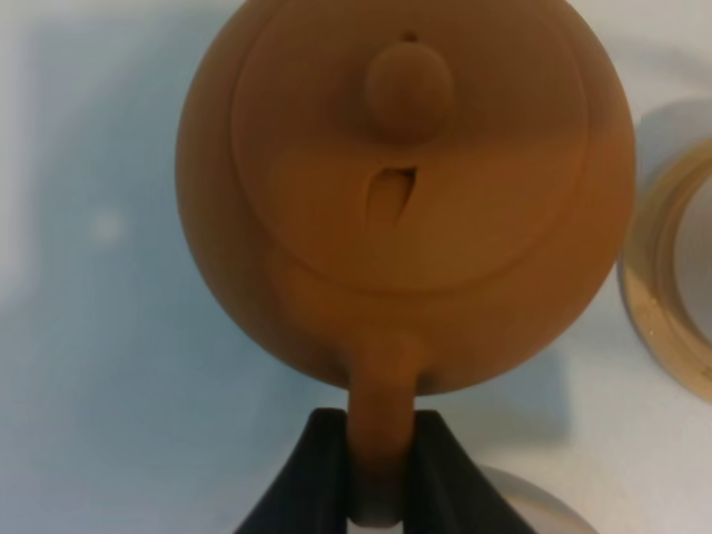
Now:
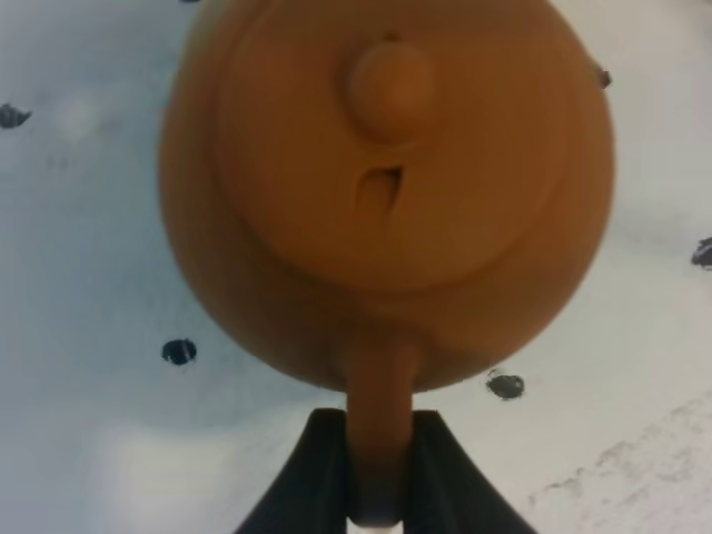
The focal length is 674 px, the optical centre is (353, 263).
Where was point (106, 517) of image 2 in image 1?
out of view
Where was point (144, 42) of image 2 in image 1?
out of view
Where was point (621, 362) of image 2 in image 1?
out of view
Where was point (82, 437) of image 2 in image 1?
out of view
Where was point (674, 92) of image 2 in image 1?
out of view
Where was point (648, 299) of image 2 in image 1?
out of view
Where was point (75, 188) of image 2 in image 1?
out of view
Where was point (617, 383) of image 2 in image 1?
out of view
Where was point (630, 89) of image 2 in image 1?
out of view
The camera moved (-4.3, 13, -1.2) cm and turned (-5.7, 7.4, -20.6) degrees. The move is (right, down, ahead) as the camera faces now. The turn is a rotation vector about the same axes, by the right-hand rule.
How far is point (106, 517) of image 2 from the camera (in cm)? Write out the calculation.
In image 1: out of view, so can't triangulate
Estimated depth ~ 18.0 cm
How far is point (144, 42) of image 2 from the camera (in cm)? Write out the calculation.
In image 1: out of view, so can't triangulate
Estimated depth ~ 18.1 cm
